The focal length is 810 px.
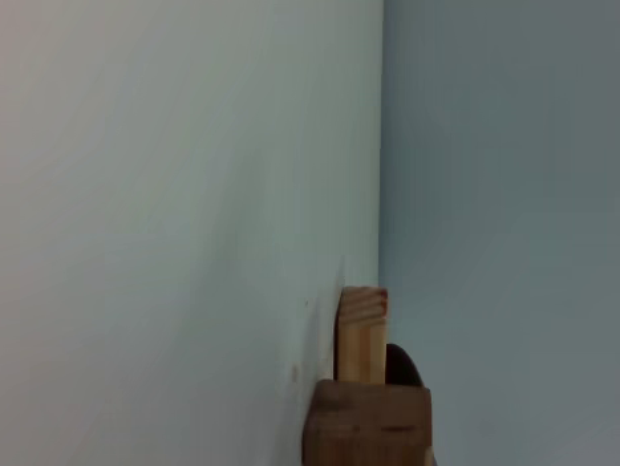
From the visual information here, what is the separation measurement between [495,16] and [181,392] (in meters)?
0.381

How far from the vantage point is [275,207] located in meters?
0.149

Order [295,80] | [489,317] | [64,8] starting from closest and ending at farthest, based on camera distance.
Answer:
[64,8] → [295,80] → [489,317]

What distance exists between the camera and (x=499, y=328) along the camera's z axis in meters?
0.519

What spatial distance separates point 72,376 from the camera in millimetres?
64

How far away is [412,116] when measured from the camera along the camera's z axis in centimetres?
46.7

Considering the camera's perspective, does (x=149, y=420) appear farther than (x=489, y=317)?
No

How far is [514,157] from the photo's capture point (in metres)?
0.466

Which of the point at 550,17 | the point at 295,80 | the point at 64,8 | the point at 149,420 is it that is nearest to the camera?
the point at 64,8

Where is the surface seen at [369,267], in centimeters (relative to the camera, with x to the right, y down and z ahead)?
(3.1, 1.8, 42.3)

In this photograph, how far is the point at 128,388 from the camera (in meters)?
0.077

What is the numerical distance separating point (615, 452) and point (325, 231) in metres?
0.399

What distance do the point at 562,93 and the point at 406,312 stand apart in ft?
0.552

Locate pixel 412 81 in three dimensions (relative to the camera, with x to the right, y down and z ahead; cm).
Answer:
(5.7, -8.5, 45.7)

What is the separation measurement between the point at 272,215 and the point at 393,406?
0.078 m

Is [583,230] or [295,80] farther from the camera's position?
[583,230]

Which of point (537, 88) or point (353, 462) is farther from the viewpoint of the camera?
point (537, 88)

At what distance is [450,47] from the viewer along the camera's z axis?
17.50 inches

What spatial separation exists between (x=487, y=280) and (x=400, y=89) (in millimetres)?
133

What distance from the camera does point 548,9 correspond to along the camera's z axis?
0.427 meters

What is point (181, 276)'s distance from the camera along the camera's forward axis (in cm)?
9.2

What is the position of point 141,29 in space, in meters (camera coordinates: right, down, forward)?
(-0.016, -0.019, 0.075)

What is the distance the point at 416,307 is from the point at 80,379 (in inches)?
18.43
